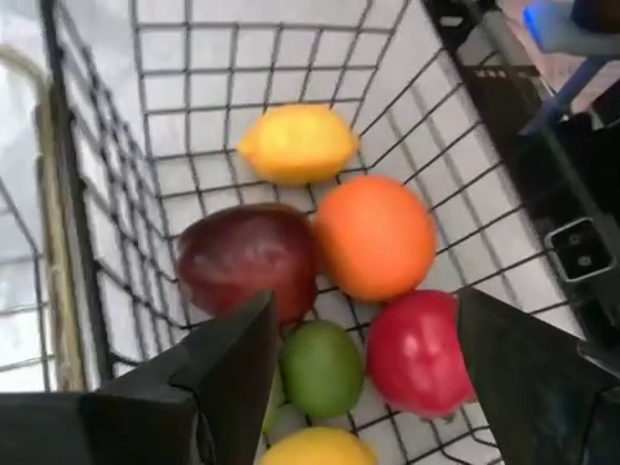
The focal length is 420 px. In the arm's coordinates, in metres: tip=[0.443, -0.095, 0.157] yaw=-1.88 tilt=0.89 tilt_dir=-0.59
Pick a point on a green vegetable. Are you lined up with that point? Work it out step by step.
Green vegetable: pixel (322, 370)
Where the gripper would land if lowered vertically: (260, 391)
Error right in the picture ~ 0.024 m
Error up in the picture ~ 0.006 m
Picture right, in the arm's axes = (cos(yaw), sin(yaw)) = (cos(-1.88), sin(-1.88)) = (-0.304, -0.953)
Picture up, in the arm's axes = (-sin(yaw), cos(yaw)) = (0.953, -0.304)
Move = error right * picture right + error up * picture up = 0.024 * (-0.304, -0.953) + 0.006 * (0.953, -0.304) = (-0.002, -0.025) m
Target = tip + move = (0.443, -0.095) + (-0.002, -0.025) = (0.441, -0.120) m
Distance to move = sqrt((-0.002)**2 + (-0.025)**2) = 0.025 m
Lined up (within 0.02 m)? 0.025 >= 0.02, so no
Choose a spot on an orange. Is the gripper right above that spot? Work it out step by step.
Orange: pixel (373, 224)
Where the gripper would land if lowered vertically: (260, 391)
Error right in the picture ~ 0.043 m
Error up in the picture ~ 0.078 m
Picture right, in the arm's axes = (cos(yaw), sin(yaw)) = (cos(-1.88), sin(-1.88)) = (-0.304, -0.953)
Picture up, in the arm's axes = (-sin(yaw), cos(yaw)) = (0.953, -0.304)
Move = error right * picture right + error up * picture up = 0.043 * (-0.304, -0.953) + 0.078 * (0.953, -0.304) = (0.061, -0.065) m
Target = tip + move = (0.443, -0.095) + (0.061, -0.065) = (0.504, -0.160) m
Distance to move = sqrt(0.061**2 + (-0.065)**2) = 0.089 m
Lined up (within 0.02 m)? 0.089 >= 0.02, so no
